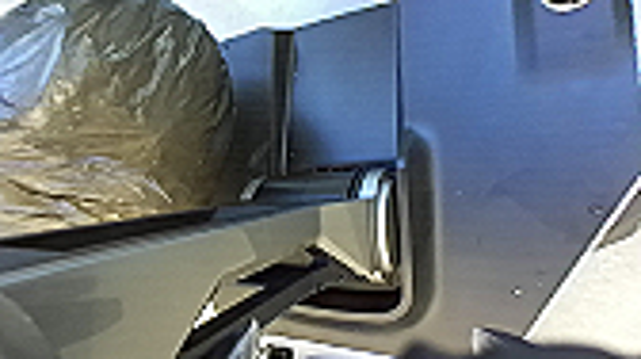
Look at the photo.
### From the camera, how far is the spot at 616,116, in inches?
13.1 inches

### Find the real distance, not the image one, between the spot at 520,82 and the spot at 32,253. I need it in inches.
16.6 inches

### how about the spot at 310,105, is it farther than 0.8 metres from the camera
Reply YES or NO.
NO

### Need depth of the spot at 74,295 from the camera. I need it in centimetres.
12.3 centimetres

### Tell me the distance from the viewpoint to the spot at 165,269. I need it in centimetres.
15.6 centimetres

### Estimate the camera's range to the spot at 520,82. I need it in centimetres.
36.7 centimetres

